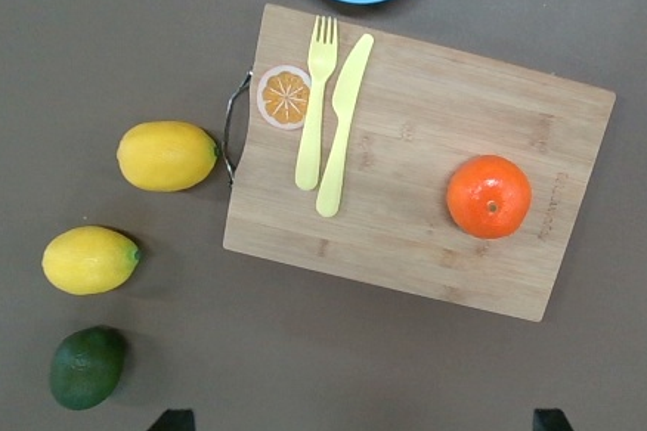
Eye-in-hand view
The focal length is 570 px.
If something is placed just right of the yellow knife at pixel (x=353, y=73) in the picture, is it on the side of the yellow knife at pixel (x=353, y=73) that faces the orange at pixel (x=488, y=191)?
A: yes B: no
A: yes
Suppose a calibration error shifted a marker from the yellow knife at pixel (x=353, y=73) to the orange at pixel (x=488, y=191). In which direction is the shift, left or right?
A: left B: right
B: right
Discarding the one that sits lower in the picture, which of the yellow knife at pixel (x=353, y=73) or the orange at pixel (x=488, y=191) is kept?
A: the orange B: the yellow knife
B: the yellow knife
